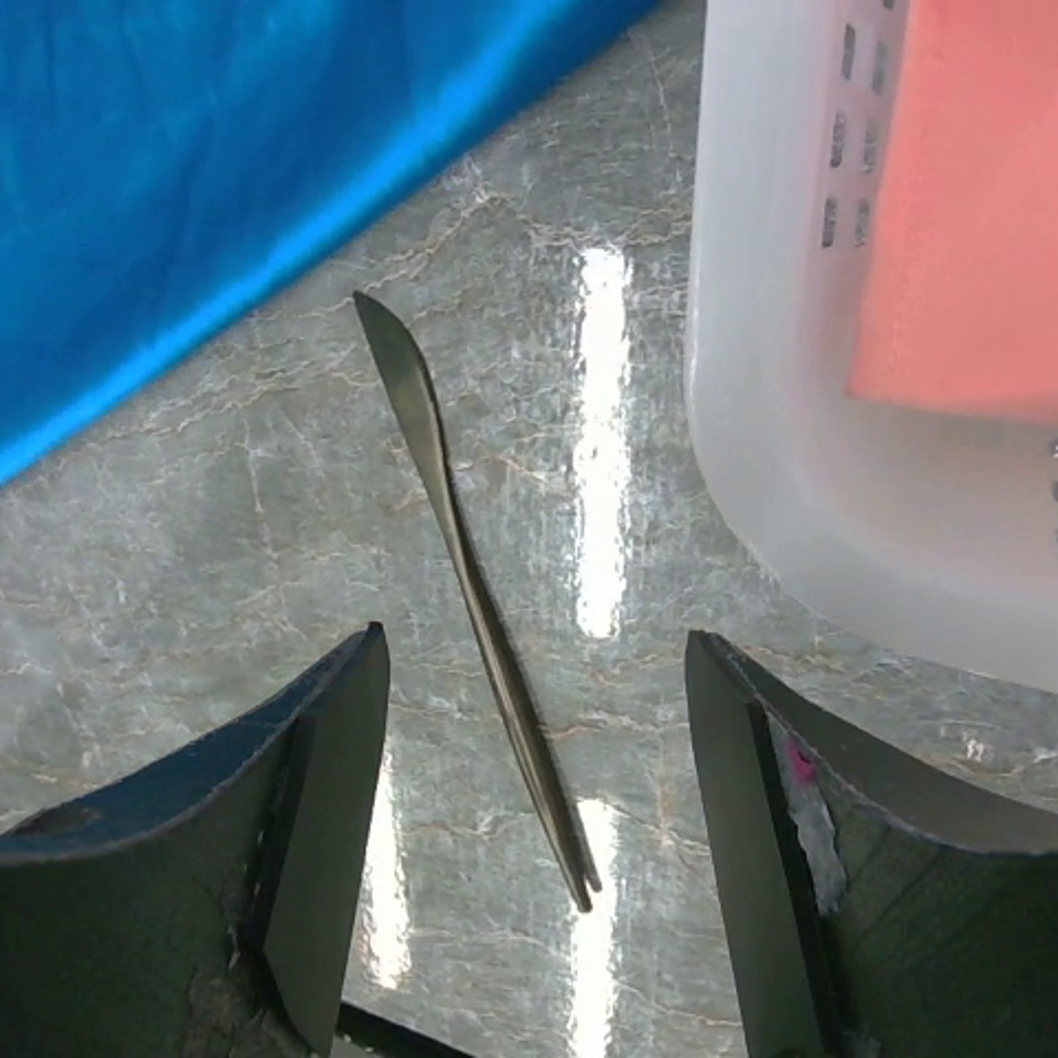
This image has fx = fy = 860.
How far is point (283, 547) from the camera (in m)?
0.300
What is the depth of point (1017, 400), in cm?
11.5
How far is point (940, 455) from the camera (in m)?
0.123
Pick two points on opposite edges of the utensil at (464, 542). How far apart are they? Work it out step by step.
Physical span ≈ 20.7 cm
Opposite edges: (379, 302), (590, 898)
Apparent span = √((590 - 379)² + (898 - 302)²) = 632 px
